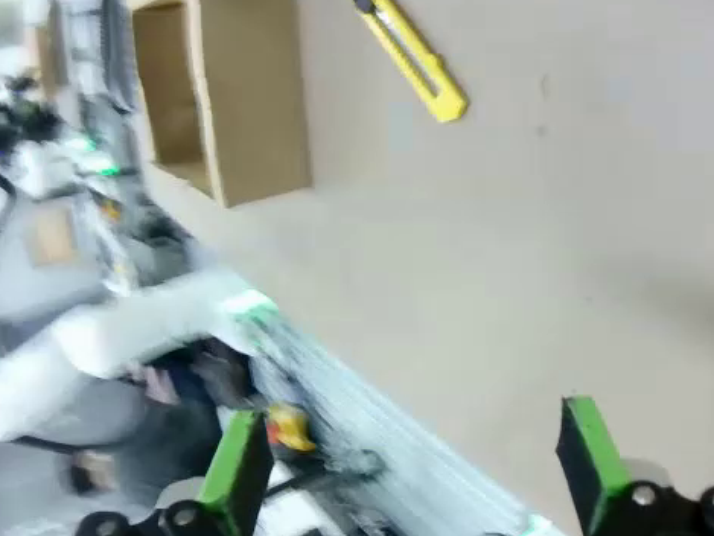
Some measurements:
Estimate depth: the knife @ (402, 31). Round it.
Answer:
roughly 31 centimeters
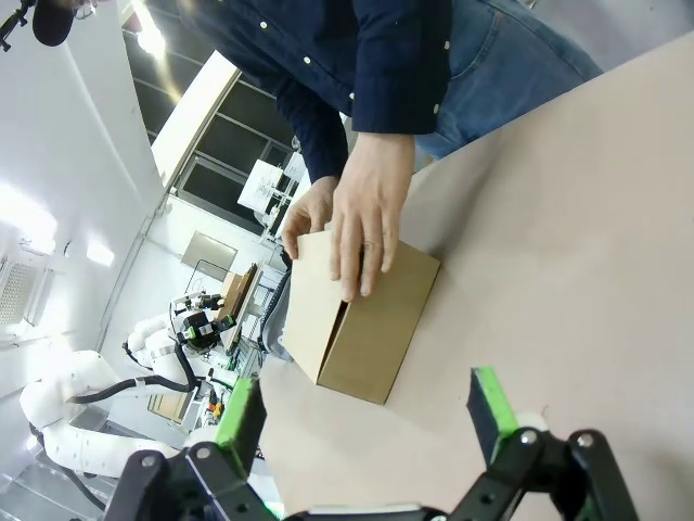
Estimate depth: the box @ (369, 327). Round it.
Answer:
roughly 43 centimeters
